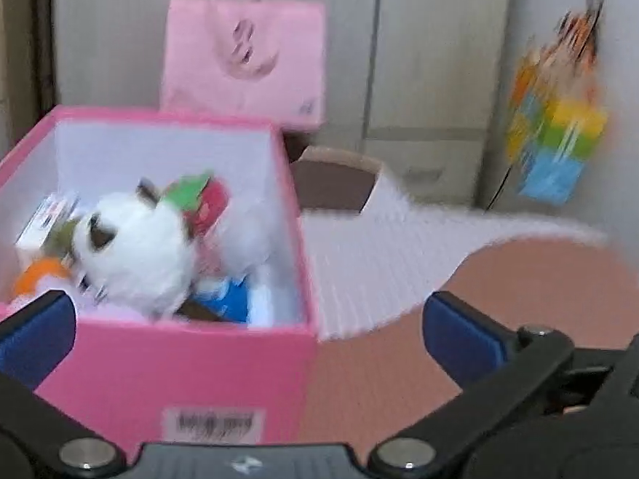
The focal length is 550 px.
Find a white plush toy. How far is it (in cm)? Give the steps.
Location: (134, 250)
Opposite edges: (95, 208), (186, 299)
Apparent size = √((186 − 95)² + (299 − 208)²) = 129 px
True size ≈ 7.9 cm
Depth = focal length × true size / apparent size = 550 × 7.9 / 129 = 33.7 cm
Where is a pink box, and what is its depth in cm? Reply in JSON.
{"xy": [178, 381], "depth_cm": 23.0}
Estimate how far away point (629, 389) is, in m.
0.065
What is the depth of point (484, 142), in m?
1.315
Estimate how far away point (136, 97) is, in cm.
116.1
